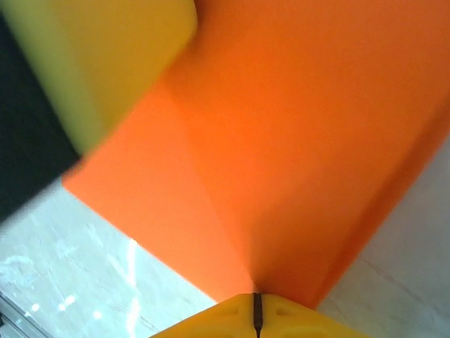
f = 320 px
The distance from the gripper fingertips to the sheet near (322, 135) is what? approx 2.2 inches
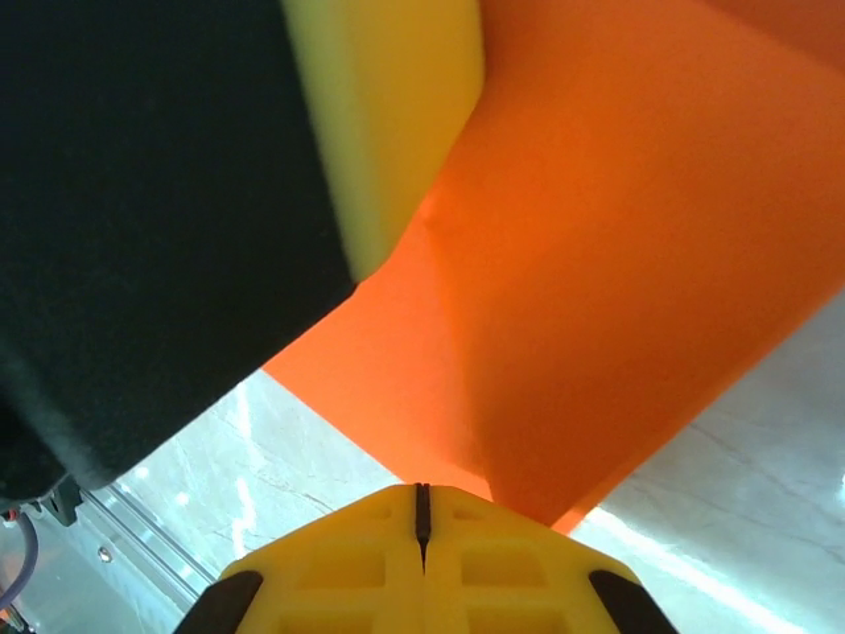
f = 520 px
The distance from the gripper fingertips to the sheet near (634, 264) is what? approx 2.2 inches
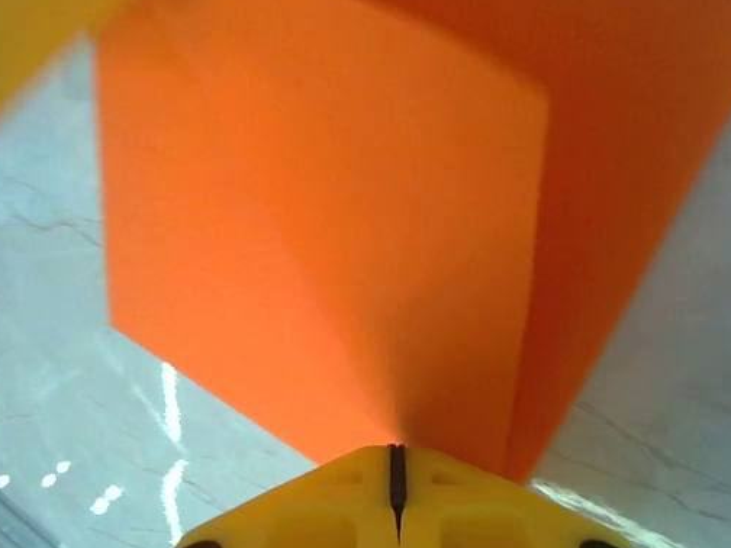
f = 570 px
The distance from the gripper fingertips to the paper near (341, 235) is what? approx 1.6 inches
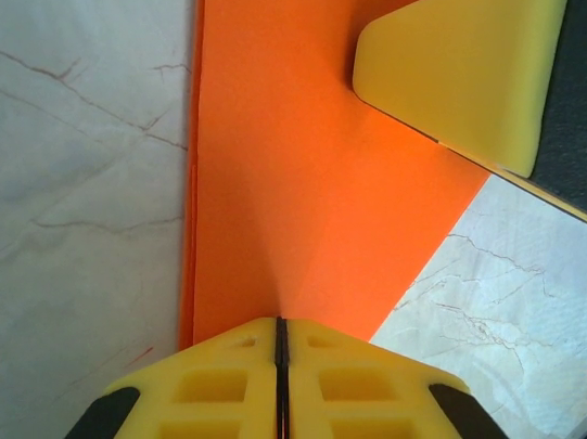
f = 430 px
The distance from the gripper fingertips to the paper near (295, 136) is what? approx 1.8 inches
